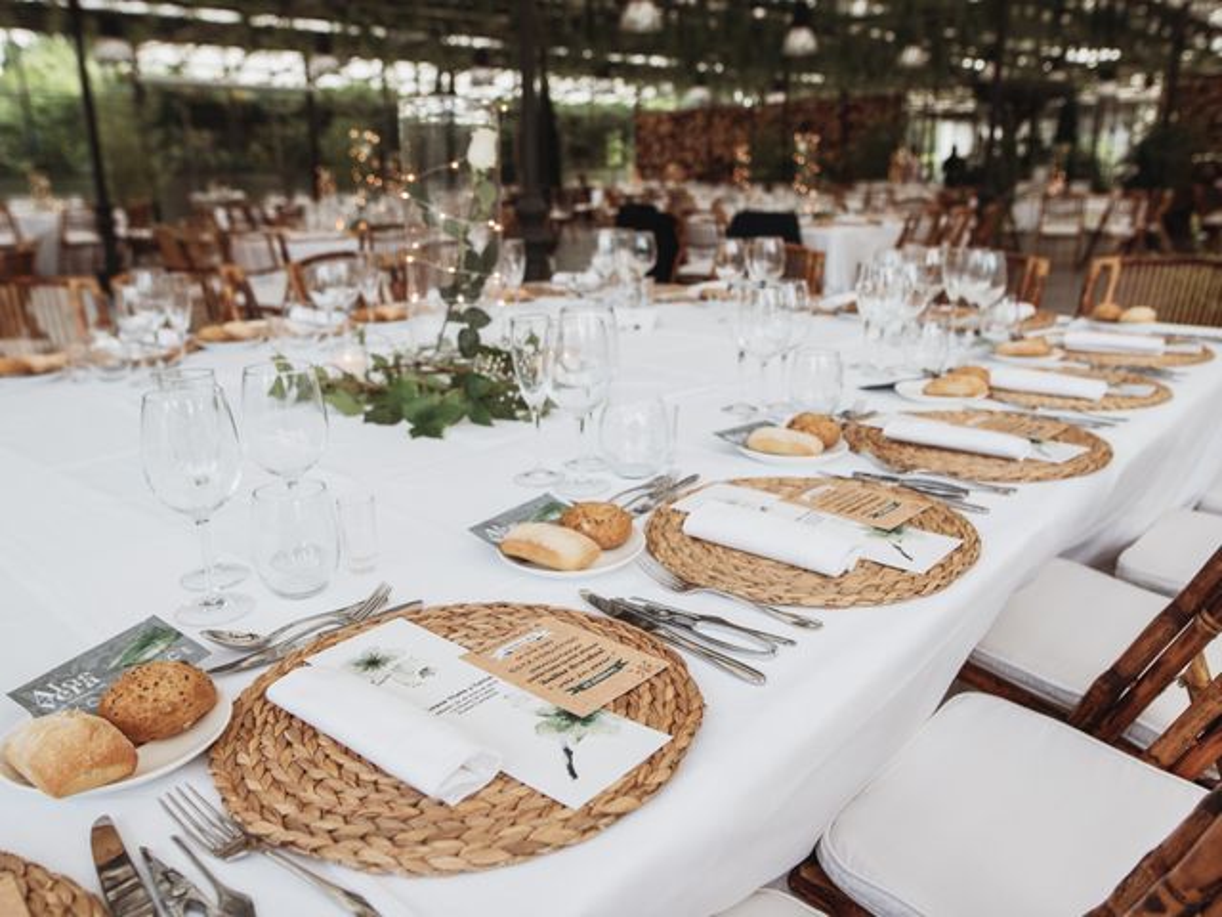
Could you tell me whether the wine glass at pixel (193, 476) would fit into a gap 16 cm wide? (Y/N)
Y
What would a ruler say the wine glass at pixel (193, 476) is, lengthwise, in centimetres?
22 cm
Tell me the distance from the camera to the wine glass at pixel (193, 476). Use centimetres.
116 cm
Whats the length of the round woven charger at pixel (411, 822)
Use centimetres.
33 cm
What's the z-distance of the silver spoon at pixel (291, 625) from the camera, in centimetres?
110 cm
